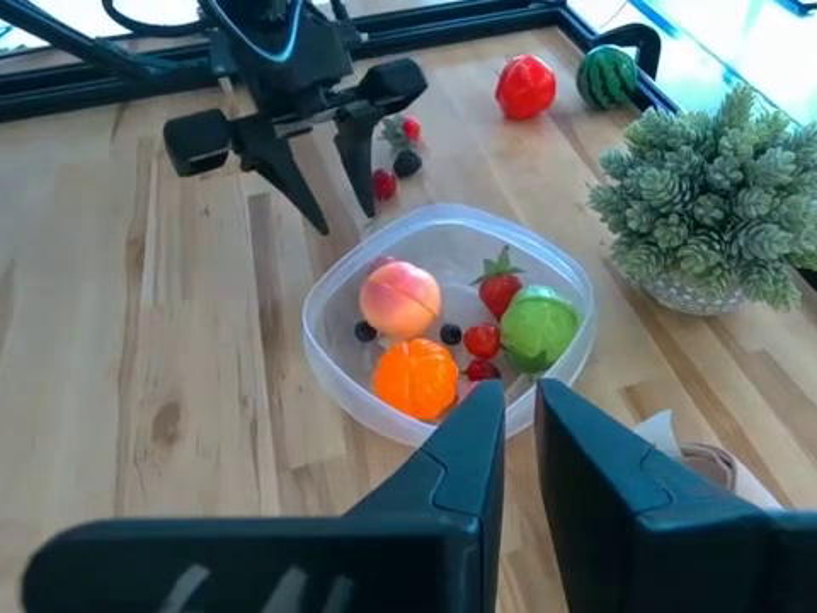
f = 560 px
(1) How wide must the gripper open to fit around the green fruit at <540, 324>? In inches, please.
Solution: ~1.9 inches
(2) Could you estimate how far the peach-coloured fruit at <400, 297> is from the camera? In inches, please.
Solution: ~15.3 inches
(3) The peach-coloured fruit at <400, 297> is how far from the green fruit at <540, 324>? In inches, please.
Solution: ~3.9 inches
(4) How about the peach-coloured fruit at <400, 297>, does it exceed 3 inches across?
Solution: No
